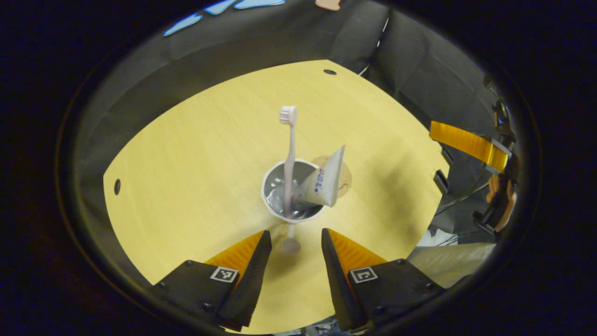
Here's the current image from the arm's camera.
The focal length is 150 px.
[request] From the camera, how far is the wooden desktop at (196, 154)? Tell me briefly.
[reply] Roughly 0.290 m.
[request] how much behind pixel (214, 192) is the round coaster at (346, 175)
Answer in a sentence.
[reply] My estimate is 0.050 m.
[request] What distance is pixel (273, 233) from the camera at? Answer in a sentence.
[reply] I'd estimate 0.242 m.
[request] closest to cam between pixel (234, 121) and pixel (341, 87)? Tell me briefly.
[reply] Closer: pixel (234, 121)
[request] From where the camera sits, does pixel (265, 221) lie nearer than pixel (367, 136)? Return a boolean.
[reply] True
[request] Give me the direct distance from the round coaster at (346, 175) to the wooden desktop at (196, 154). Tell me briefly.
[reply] approx 0.352 m
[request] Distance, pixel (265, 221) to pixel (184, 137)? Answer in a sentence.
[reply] I get 0.327 m.
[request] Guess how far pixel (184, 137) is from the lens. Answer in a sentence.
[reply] I'd estimate 0.306 m.
